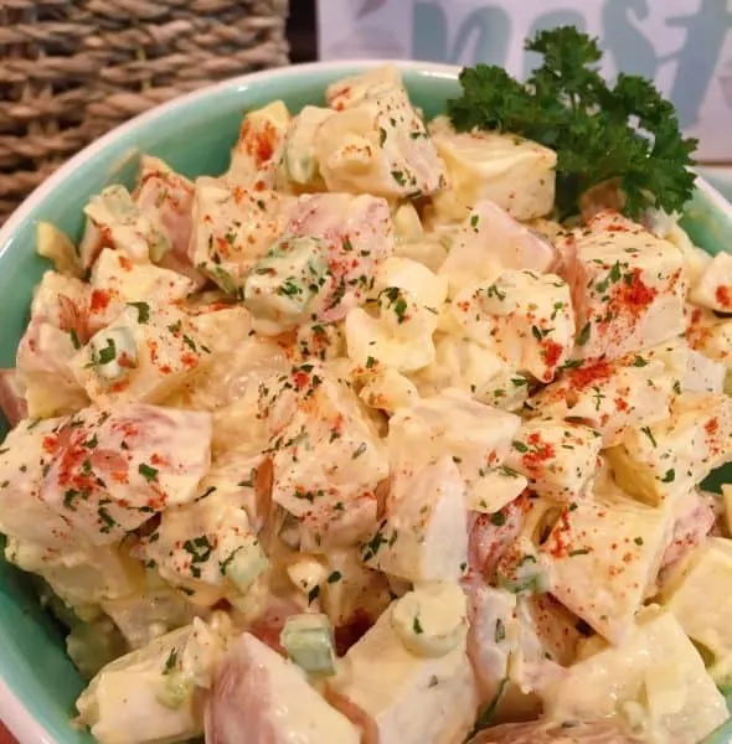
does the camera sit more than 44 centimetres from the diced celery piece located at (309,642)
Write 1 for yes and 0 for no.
0

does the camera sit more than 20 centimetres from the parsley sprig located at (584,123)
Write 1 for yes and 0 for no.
1

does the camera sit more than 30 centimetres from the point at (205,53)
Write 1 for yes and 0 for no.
1

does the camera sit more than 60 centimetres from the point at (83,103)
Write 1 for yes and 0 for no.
0

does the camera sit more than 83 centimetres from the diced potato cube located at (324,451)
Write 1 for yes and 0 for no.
0

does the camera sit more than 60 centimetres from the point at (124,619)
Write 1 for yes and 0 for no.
0

